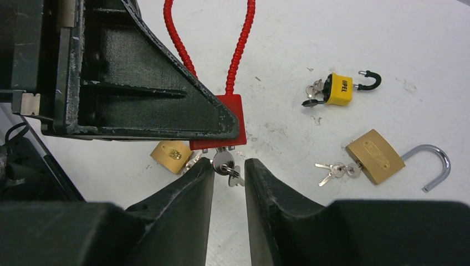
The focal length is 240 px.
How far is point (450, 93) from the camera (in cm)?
37.5
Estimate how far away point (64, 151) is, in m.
0.423
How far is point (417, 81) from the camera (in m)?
0.389
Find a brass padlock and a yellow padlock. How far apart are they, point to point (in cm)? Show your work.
Brass padlock: at (376, 155), depth ≈ 34.2 cm
Yellow padlock: at (338, 88), depth ≈ 37.0 cm
Offset in the image plane ≈ 10.9 cm
Depth offset = 37.0 - 34.2 = 2.8 cm
Total distance = √(offset in the image plane² + depth offset²) = √(10.9² + 2.8²) = 11.3 cm
